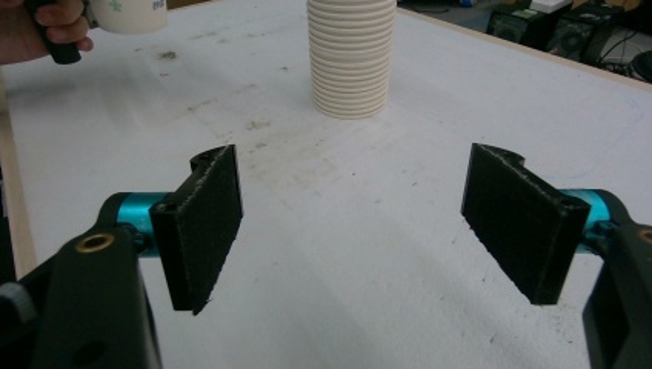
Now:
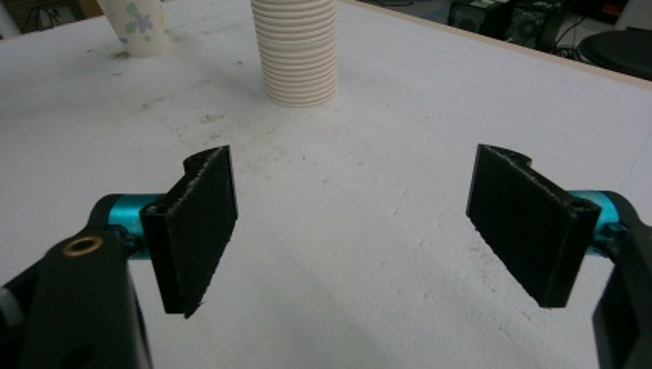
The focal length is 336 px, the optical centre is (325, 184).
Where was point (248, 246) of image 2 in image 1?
[297, 267]
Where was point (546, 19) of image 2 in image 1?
[593, 31]
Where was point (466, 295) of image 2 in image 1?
[537, 344]
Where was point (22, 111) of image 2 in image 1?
[74, 108]
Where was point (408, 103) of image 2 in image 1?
[462, 121]
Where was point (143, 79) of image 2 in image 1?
[189, 80]
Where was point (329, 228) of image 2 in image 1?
[383, 253]
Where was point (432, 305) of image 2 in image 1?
[499, 351]
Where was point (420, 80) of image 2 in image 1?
[474, 96]
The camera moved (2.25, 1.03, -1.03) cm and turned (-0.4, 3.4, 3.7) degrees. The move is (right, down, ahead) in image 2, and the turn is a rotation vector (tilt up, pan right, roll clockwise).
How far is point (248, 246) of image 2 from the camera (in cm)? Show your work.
In image 1: (297, 267)
Lens distortion: small
With the camera's turn undone = (297, 267) rotated by (0.4, -3.4, -3.7) degrees = (282, 267)
Disparity in x = 282 − 248 = 34 px
Pixels from centre = 282 − 325 = -43 px
Depth = (focal length × move right − pixels from centre × move ahead) ÷ disparity = (336 × 2.25 − (-43) × (-1.03)) ÷ 34 = (756 − 44.29) ÷ 34 = 711.71 ÷ 34 = 20.9 cm
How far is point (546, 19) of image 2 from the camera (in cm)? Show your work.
In image 1: (593, 31)
Lens distortion: small
With the camera's turn undone = (593, 31) rotated by (0.4, -3.4, -3.7) degrees = (553, 19)
Disparity in x = 553 − 546 = 7 px, too small to triangulate
Depth ≈ 140.1 cm
